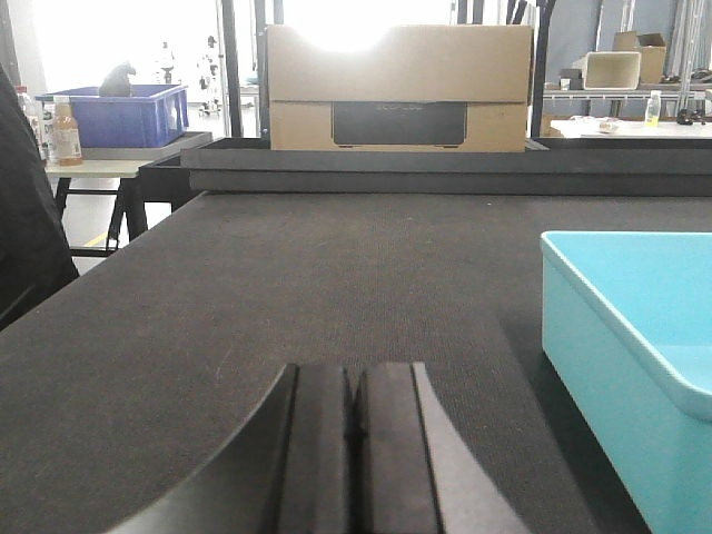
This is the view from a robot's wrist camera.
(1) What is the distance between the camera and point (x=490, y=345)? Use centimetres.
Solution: The camera sees point (x=490, y=345) at a depth of 47.4cm.
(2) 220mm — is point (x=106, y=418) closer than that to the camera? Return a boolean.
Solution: False
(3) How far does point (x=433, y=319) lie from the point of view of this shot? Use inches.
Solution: From the viewpoint of this photo, point (x=433, y=319) is 20.5in away.
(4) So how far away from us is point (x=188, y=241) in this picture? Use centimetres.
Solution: The depth of point (x=188, y=241) is 75.9cm.
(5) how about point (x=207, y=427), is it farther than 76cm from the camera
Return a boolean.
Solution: False
